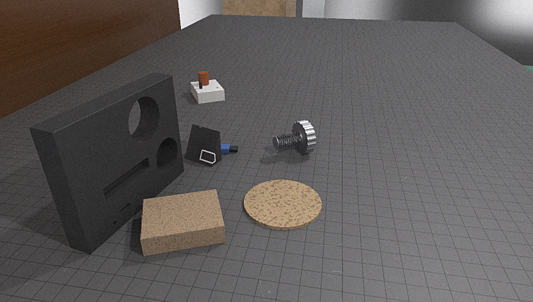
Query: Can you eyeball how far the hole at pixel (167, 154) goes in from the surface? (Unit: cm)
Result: 2.6 cm
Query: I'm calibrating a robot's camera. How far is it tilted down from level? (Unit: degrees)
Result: 29 degrees
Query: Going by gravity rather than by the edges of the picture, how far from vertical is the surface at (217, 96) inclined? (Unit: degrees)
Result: 0 degrees
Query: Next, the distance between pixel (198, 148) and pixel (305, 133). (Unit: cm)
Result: 15.0 cm
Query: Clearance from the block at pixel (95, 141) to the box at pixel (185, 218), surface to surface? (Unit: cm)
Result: 1.2 cm
